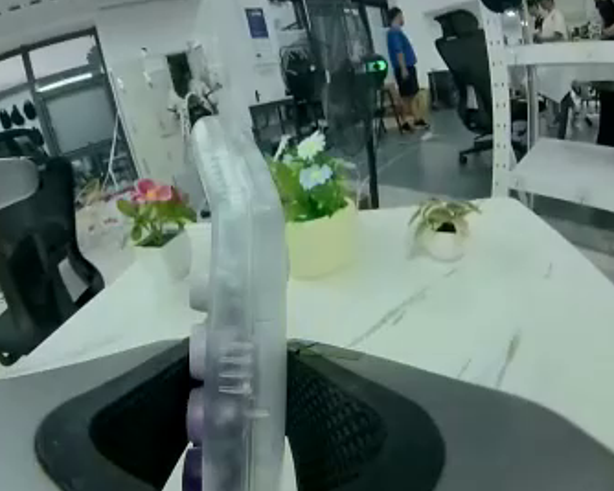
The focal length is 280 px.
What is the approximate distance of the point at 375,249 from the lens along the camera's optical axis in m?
0.406

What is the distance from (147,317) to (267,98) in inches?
154.73

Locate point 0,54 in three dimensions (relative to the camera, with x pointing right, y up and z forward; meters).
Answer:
(-3.357, 2.100, 1.445)

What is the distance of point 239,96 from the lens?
2.997 m

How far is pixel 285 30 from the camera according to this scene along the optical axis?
3686mm

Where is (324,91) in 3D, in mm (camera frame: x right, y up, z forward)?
(107, 723, 1204)

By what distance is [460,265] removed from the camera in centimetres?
34.2

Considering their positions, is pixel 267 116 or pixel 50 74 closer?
pixel 50 74

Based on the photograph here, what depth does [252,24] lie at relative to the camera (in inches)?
121.84

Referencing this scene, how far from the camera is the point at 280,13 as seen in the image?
3.557m

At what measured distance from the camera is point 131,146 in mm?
2439

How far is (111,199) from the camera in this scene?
103.04 inches

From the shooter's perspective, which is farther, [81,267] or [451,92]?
[451,92]

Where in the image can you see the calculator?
(239, 280)

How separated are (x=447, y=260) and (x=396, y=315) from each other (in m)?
0.119

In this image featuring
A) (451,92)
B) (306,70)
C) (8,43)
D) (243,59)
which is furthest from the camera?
(451,92)

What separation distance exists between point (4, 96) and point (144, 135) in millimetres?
1903

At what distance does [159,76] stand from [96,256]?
202.1 cm
